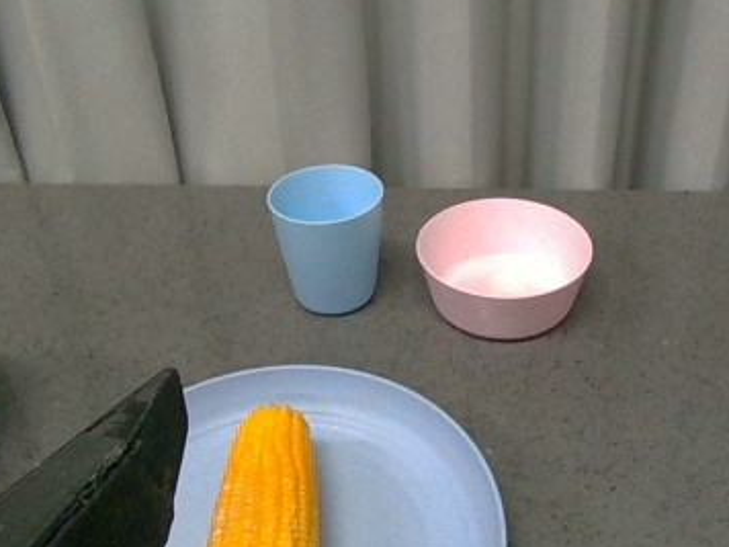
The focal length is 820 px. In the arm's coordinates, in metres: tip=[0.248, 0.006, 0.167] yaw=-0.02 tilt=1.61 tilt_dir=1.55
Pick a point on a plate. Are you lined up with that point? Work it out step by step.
Plate: at (416, 539)
Where the gripper would land if lowered straight down: below the image
Offset right in the image ~ -0.025 m
Offset up in the image ~ 0.199 m
Image right, in the arm's axes = (cos(yaw), sin(yaw)) = (cos(-0.02), sin(-0.02)) = (1.000, -0.020)
Image up, in the arm's axes = (-sin(yaw), cos(yaw)) = (0.020, 1.000)
Move = offset right * image right + offset up * image up = -0.025 * (1.000, -0.020) + 0.199 * (0.020, 1.000) = (-0.021, 0.200) m
Goal = tip + move = (0.248, 0.006) + (-0.021, 0.200) = (0.227, 0.206) m
Distance to move = sqrt((-0.021)**2 + 0.200**2) = 0.201 m
Lined up (within 0.02 m)? 0.201 >= 0.02, so no
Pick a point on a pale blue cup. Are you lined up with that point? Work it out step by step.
Pale blue cup: at (342, 236)
Where the gripper would land if lowered straight down: below the image
Offset right in the image ~ -0.074 m
Offset up in the image ~ 0.376 m
Image right, in the arm's axes = (cos(yaw), sin(yaw)) = (cos(-0.02), sin(-0.02)) = (1.000, -0.020)
Image up, in the arm's axes = (-sin(yaw), cos(yaw)) = (0.020, 1.000)
Move = offset right * image right + offset up * image up = -0.074 * (1.000, -0.020) + 0.376 * (0.020, 1.000) = (-0.066, 0.377) m
Goal = tip + move = (0.248, 0.006) + (-0.066, 0.377) = (0.182, 0.383) m
Distance to move = sqrt((-0.066)**2 + 0.377**2) = 0.383 m
Lined up (within 0.02 m)? 0.383 >= 0.02, so no
